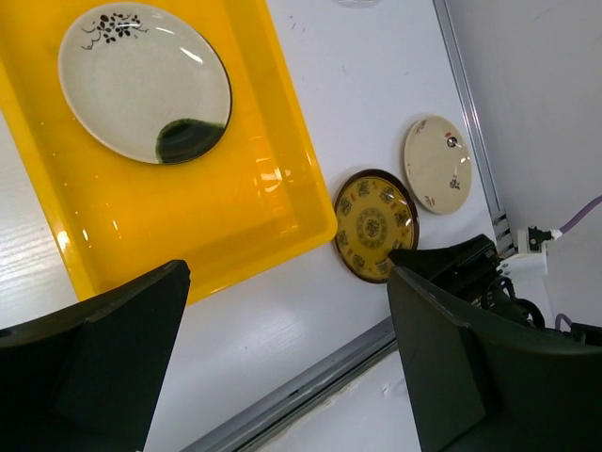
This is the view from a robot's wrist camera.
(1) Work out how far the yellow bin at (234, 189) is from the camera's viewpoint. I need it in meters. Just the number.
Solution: 0.402
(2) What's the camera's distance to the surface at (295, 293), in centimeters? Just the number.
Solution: 43.5
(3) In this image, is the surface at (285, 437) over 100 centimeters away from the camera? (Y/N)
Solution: N.
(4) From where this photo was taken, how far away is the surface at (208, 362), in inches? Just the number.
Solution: 14.9
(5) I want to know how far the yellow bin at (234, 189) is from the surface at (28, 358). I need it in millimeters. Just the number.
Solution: 345
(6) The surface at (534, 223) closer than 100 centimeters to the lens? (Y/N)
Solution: Y.
